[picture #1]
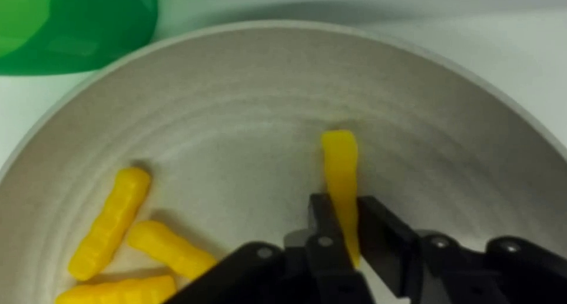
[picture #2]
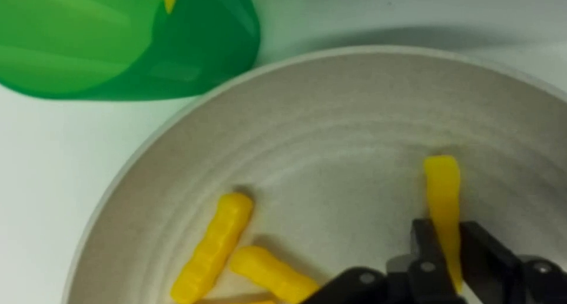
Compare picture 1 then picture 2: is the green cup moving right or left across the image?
right

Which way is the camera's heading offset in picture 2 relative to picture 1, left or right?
left

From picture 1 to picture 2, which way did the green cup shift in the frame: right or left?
right

